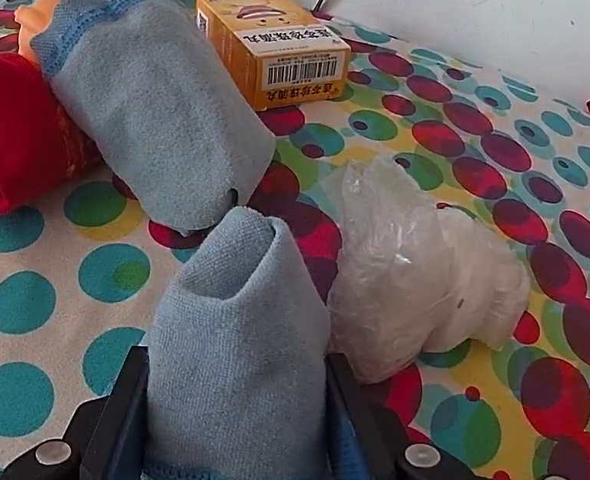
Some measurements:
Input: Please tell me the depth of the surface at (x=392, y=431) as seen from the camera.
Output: 8.2 cm
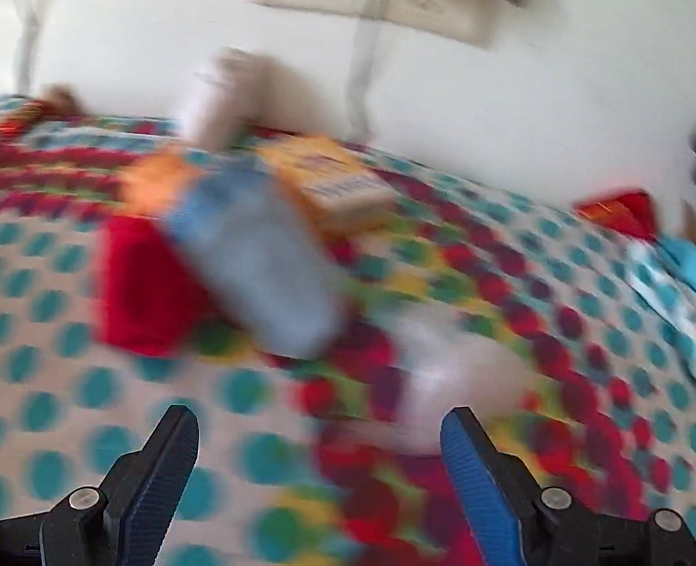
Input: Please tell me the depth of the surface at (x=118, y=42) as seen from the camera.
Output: 28.9 cm
